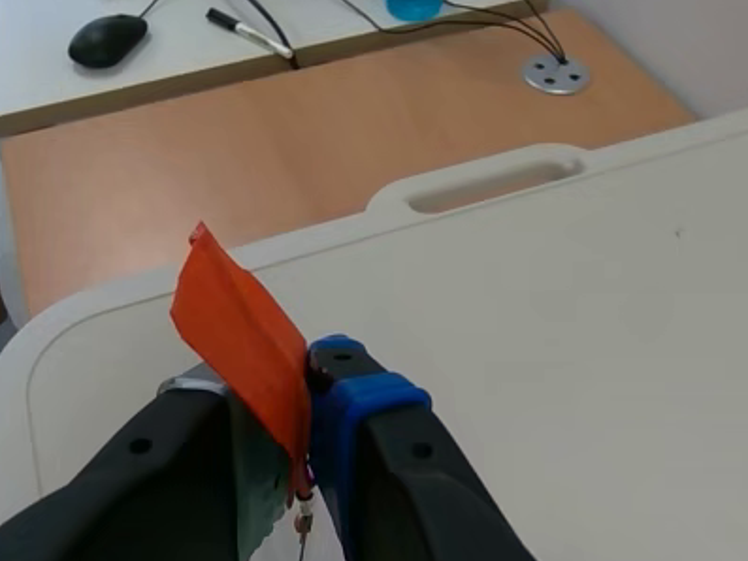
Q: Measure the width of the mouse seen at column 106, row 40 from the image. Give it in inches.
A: Around 2.1 in, I'd say.
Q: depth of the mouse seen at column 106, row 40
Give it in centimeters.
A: It's about 80.6 cm away.
